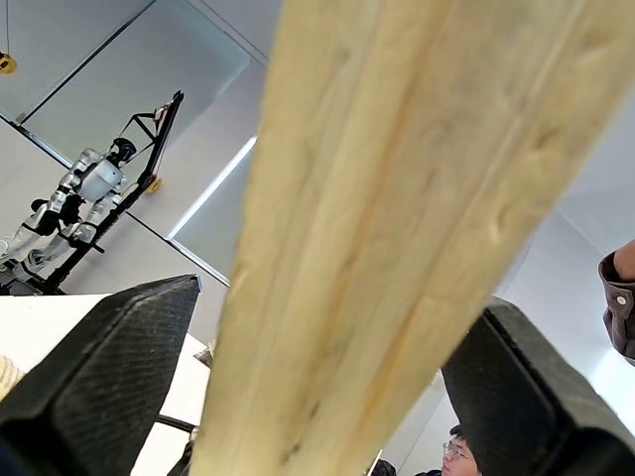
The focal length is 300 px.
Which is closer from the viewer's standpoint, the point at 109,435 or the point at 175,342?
the point at 109,435

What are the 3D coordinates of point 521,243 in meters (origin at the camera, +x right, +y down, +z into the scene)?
(0.036, -0.003, 0.053)

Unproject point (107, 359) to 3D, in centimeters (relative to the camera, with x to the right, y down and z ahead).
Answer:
(-4.1, 2.0, 6.0)

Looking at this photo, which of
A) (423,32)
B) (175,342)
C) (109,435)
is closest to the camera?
(423,32)

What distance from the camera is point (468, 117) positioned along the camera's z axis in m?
0.043

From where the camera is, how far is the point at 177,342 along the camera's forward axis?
0.289ft

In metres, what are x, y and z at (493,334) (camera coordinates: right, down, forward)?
(0.038, 0.016, 0.065)

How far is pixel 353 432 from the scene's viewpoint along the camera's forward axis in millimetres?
74

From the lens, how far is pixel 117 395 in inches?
2.42

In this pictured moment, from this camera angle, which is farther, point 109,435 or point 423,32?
point 109,435

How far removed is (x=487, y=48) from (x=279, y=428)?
0.269 ft

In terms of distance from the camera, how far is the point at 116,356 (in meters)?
0.062

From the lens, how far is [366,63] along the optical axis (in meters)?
0.041

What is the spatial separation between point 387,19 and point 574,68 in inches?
1.01

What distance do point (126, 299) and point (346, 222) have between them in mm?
56

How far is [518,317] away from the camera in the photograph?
0.221 feet

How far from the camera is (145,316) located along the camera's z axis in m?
0.072

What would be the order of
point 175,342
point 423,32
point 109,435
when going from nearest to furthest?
point 423,32
point 109,435
point 175,342

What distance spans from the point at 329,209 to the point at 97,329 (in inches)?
2.09

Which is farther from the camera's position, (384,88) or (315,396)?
(315,396)

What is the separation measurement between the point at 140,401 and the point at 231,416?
0.070 feet

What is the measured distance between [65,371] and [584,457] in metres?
0.085

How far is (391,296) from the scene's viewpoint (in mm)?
57
